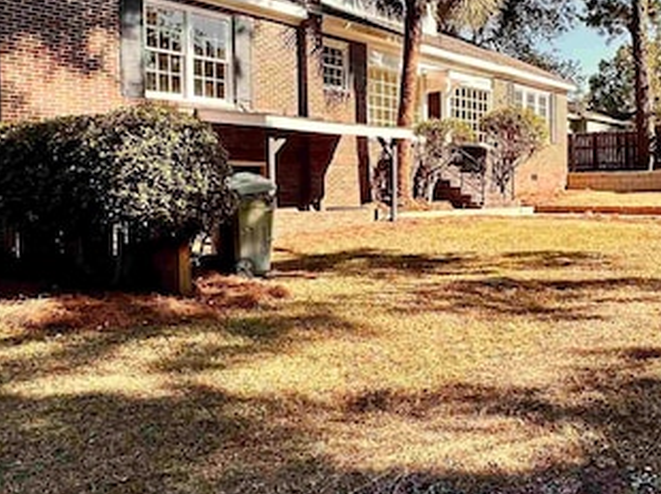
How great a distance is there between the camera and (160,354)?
215 inches

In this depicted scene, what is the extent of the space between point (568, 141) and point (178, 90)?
52.1 ft

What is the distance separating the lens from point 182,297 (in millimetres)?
7395

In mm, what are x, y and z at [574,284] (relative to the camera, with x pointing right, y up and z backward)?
(2756, -418, -7190)

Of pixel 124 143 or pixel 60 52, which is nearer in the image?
pixel 124 143

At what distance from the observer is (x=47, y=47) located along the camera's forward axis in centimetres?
1074

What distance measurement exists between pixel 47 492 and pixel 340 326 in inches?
122

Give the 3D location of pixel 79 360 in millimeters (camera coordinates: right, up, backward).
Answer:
(-1823, -839, -5369)

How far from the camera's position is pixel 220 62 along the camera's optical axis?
12933 mm

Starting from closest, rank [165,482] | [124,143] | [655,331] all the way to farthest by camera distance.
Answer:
[165,482] → [655,331] → [124,143]

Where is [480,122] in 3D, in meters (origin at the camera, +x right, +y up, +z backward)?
(4.04, 3.33, -17.22)

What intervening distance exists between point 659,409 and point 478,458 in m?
1.17

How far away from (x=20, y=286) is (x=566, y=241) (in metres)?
7.42

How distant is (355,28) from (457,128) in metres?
3.32

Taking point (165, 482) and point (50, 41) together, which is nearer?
point (165, 482)

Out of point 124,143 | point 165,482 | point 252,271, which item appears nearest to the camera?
point 165,482

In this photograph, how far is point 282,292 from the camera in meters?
7.52

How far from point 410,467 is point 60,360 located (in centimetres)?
322

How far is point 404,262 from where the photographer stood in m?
9.00

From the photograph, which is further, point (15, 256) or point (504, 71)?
point (504, 71)

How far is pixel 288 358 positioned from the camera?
16.9 ft

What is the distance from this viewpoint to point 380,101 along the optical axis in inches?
649

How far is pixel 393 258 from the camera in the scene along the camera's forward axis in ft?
30.6
